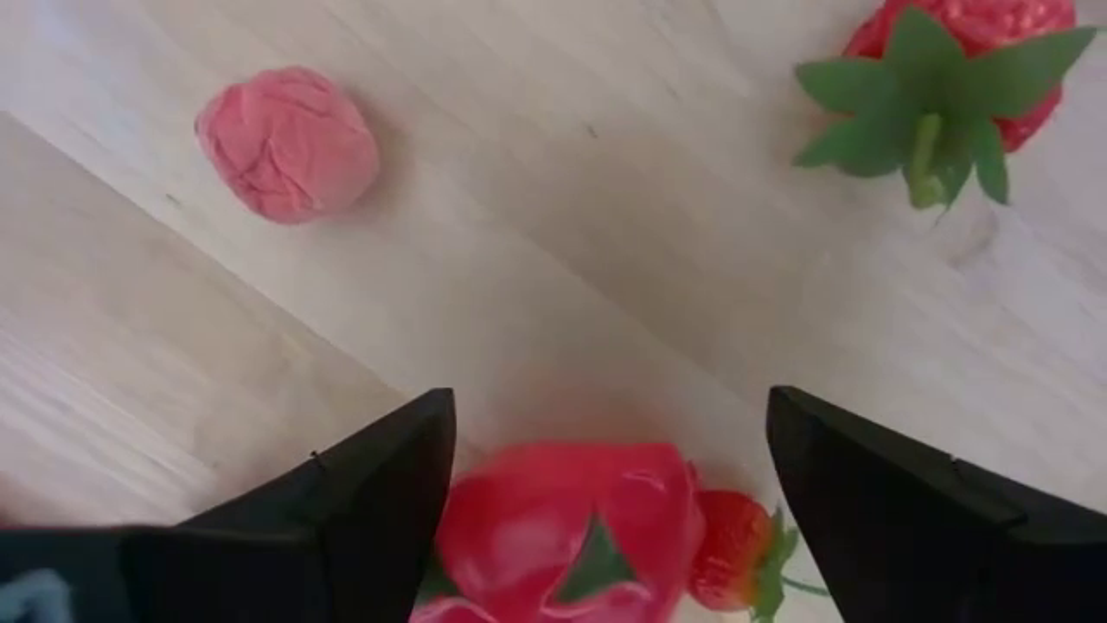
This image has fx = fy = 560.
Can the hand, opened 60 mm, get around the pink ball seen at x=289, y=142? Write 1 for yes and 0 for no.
1

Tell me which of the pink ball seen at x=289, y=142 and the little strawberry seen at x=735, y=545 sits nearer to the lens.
the pink ball

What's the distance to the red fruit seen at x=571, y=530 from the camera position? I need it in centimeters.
8.7 cm

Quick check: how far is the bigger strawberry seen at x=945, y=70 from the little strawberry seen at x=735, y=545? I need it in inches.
3.7 in

